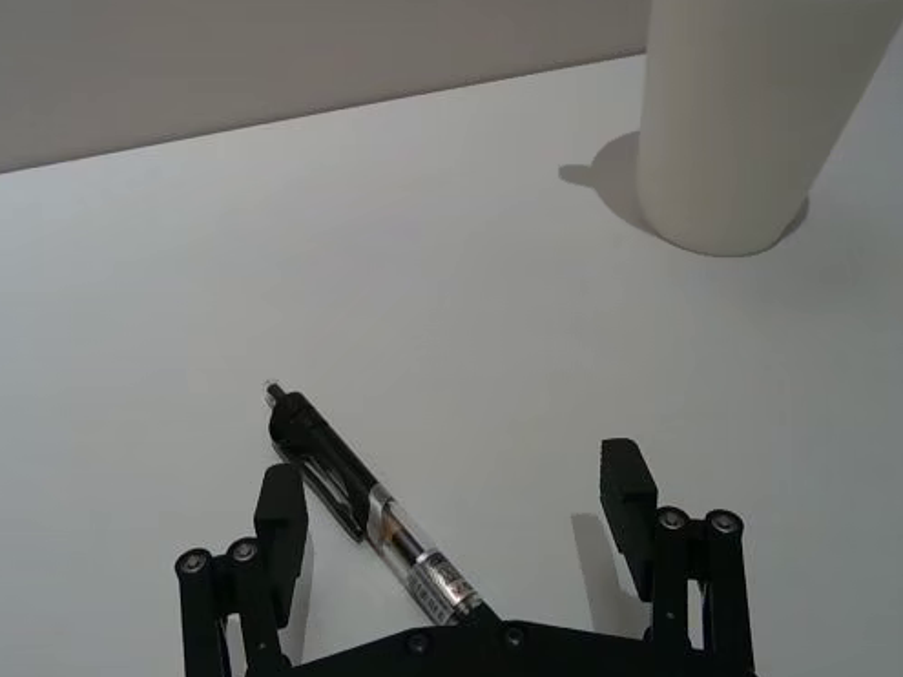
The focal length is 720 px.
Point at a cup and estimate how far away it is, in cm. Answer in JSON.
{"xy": [776, 86], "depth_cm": 22.8}
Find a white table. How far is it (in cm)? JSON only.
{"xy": [92, 338], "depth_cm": 25.9}
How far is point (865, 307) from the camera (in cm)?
27.4
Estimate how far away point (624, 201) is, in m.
0.324
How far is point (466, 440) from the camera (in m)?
0.231
